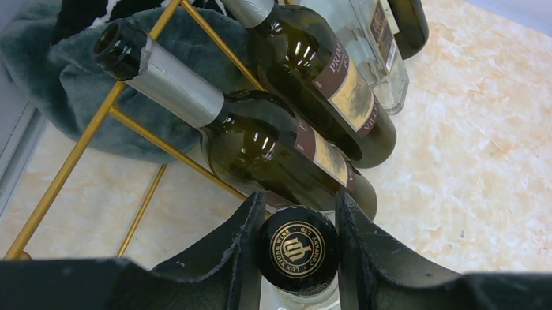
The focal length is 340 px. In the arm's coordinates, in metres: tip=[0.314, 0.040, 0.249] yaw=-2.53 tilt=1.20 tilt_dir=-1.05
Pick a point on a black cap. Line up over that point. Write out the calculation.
Black cap: pixel (298, 241)
Going straight down, the gripper lands at: (249, 242)
Gap right in the picture ≈ -0.008 m, ignoring height (the point only appears right of the landing spot because of the viewpoint)
Gap up in the picture ≈ -0.020 m
Picture right, in the arm's axes = (cos(yaw), sin(yaw)) = (cos(-2.53), sin(-2.53)) = (-0.819, -0.574)
Picture up, in the arm's axes = (-sin(yaw), cos(yaw)) = (0.574, -0.819)
Move = gap right × picture right + gap up × picture up = -0.008 × (-0.819, -0.574) + (-0.020) × (0.574, -0.819) = (-0.005, 0.021) m
Target = tip + move = (0.314, 0.040) + (-0.005, 0.021) = (0.309, 0.061) m
Length of the move = √((-0.005)² + 0.021²) = 0.022 m
Lined up before moving (within 0.02 m)? 0.022 ≥ 0.02, so no
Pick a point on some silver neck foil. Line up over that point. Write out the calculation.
Silver neck foil: pixel (167, 82)
Going straight down, the gripper lands at: (249, 242)
Gap right in the picture ≈ -0.067 m
Gap up in the picture ≈ 0.068 m
Picture right, in the arm's axes = (cos(yaw), sin(yaw)) = (cos(-2.53), sin(-2.53)) = (-0.819, -0.574)
Picture up, in the arm's axes = (-sin(yaw), cos(yaw)) = (0.574, -0.819)
Move = gap right × picture right + gap up × picture up = -0.067 × (-0.819, -0.574) + 0.068 × (0.574, -0.819) = (0.094, -0.017) m
Target = tip + move = (0.314, 0.040) + (0.094, -0.017) = (0.408, 0.023) m
Length of the move = √(0.094² + (-0.017)²) = 0.096 m
Lined up before moving (within 0.02 m)? 0.096 ≥ 0.02, so no
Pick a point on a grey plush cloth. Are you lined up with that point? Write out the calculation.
Grey plush cloth: pixel (56, 73)
Going straight down, the gripper lands at: (249, 242)
Gap right in the picture ≈ -0.206 m
Gap up in the picture ≈ 0.158 m
Picture right, in the arm's axes = (cos(yaw), sin(yaw)) = (cos(-2.53), sin(-2.53)) = (-0.819, -0.574)
Picture up, in the arm's axes = (-sin(yaw), cos(yaw)) = (0.574, -0.819)
Move = gap right × picture right + gap up × picture up = -0.206 × (-0.819, -0.574) + 0.158 × (0.574, -0.819) = (0.259, -0.011) m
Target = tip + move = (0.314, 0.040) + (0.259, -0.011) = (0.573, 0.029) m
Length of the move = √(0.259² + (-0.011)²) = 0.259 m
Lined up (within 0.02 m)? 0.259 ≥ 0.02, so no
